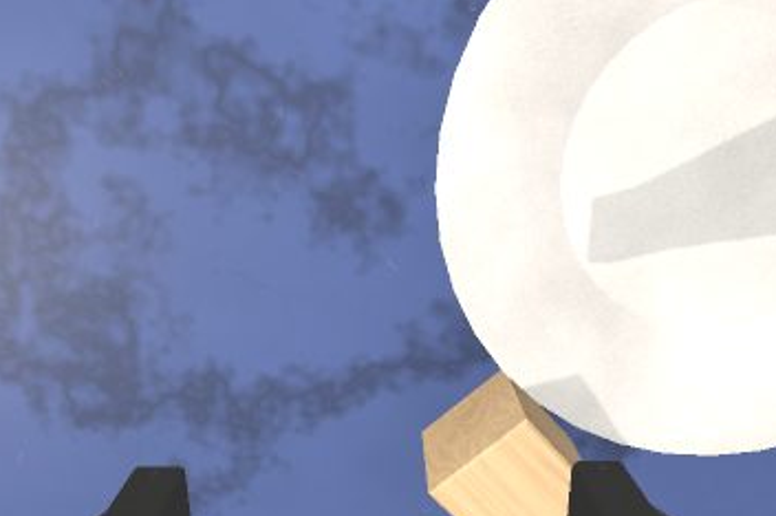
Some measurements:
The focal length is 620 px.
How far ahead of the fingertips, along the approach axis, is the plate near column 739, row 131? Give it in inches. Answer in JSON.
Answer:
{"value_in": 3.7}
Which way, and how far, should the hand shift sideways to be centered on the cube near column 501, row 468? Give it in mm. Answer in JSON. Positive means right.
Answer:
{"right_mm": 33}
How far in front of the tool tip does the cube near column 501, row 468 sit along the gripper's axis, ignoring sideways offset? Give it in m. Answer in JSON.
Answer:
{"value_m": 0.067}
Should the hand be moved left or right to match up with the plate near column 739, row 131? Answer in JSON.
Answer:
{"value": "right"}
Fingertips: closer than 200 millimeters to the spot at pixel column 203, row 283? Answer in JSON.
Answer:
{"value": true}
